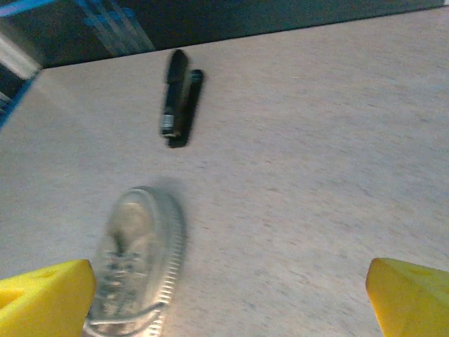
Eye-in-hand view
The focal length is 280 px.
1. Quick one: fingertip distance to the shoe near (136, 263)?
Approximately 23.1 centimeters
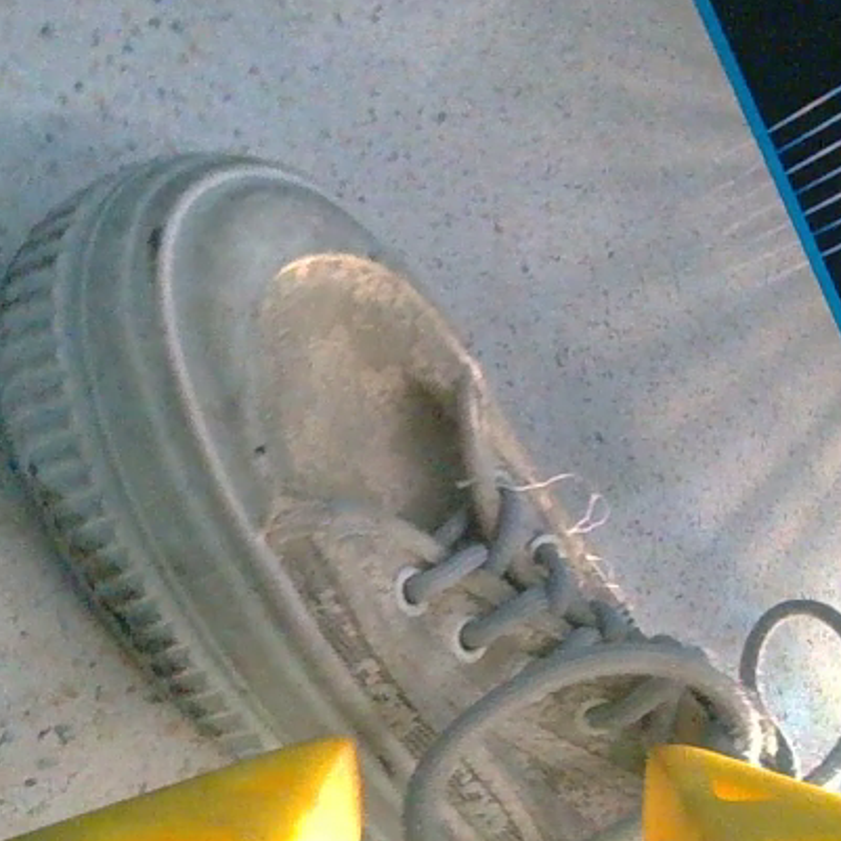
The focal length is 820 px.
2. Quick one: fingertip distance to the shoe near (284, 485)?
Approximately 6.4 centimeters
